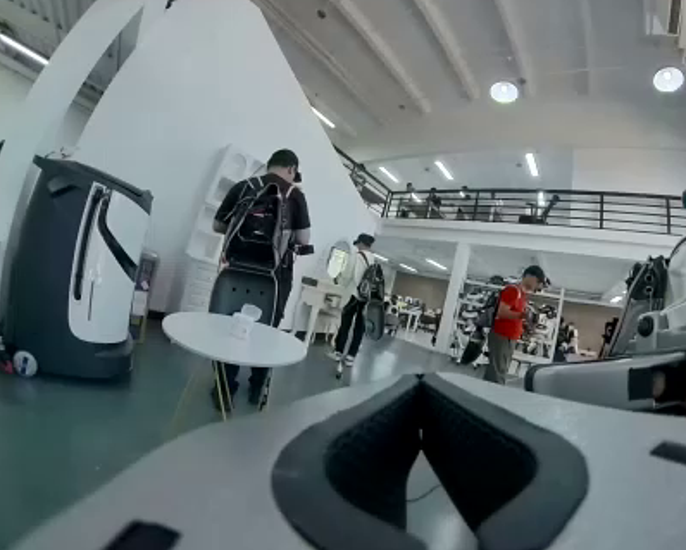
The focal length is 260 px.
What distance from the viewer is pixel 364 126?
25.330ft

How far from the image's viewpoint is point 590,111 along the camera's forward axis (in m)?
3.494

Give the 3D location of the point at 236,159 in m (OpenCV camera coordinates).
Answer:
(-1.195, -1.209, 2.699)

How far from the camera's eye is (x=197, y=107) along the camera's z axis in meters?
2.430

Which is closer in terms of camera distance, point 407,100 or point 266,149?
point 266,149

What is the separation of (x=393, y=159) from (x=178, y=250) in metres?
6.476

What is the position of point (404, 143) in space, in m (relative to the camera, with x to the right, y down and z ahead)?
(1.664, -3.872, 6.932)

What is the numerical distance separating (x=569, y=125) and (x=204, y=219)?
23.874 feet

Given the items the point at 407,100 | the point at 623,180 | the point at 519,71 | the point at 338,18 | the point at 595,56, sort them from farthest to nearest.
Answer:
the point at 407,100, the point at 338,18, the point at 519,71, the point at 623,180, the point at 595,56

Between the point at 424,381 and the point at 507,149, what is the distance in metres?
7.046

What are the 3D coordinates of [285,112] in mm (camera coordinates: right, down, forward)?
(-842, -2058, 3088)

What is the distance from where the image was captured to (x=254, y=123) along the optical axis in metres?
2.874

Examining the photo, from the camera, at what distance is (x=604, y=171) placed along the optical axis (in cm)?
354.9

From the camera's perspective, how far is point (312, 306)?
3.441 metres

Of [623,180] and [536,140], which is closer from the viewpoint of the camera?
[623,180]

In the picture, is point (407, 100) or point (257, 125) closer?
point (257, 125)

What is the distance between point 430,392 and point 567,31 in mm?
6545

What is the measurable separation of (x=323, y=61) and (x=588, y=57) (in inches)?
251.01

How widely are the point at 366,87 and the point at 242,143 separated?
5458 millimetres

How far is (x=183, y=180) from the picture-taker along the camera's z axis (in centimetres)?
253.6

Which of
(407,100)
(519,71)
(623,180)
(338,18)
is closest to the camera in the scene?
(623,180)

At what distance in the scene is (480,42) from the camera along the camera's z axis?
386.2 centimetres

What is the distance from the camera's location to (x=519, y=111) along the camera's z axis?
4.672 metres
